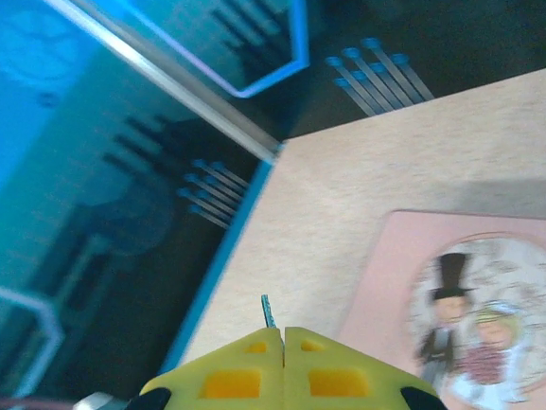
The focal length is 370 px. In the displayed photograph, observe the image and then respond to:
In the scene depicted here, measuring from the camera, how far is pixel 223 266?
0.802 metres

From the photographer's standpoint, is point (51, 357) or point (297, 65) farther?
point (51, 357)

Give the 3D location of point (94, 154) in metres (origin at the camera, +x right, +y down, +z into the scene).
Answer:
(-0.338, -0.095, 0.704)

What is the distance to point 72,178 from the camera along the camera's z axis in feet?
2.244

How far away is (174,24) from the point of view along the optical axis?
64.5 cm

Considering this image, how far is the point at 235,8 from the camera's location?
551 millimetres

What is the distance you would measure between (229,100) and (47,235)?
439mm

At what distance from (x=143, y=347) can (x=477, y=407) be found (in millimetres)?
670

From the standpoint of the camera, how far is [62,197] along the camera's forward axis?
675 millimetres

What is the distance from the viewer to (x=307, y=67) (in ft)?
1.967

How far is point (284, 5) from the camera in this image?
1.659 ft

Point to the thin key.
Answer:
(268, 311)

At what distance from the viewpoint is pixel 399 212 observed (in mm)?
358

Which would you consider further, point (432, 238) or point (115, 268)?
point (115, 268)

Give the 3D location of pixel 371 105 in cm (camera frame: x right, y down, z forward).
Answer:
(16.3, -16.4, 61.1)

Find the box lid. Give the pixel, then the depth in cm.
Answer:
(466, 300), 26.5 cm

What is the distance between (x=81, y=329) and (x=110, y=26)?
56.7 centimetres

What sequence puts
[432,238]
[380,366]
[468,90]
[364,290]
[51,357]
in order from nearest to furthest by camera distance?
[380,366]
[432,238]
[364,290]
[468,90]
[51,357]

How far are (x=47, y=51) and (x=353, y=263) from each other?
0.644 metres
